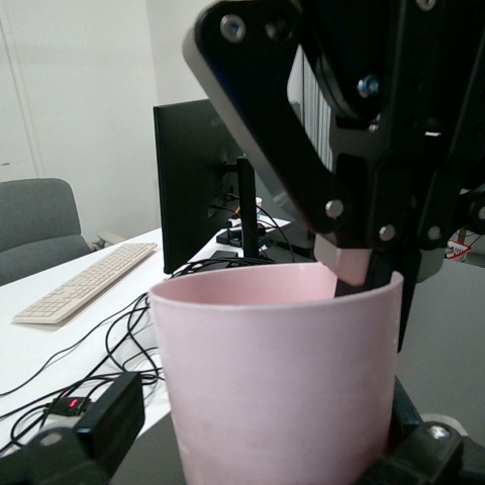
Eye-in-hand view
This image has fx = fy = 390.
the pink cup located at (278, 368) distance (gripper tips) (mm) = 80
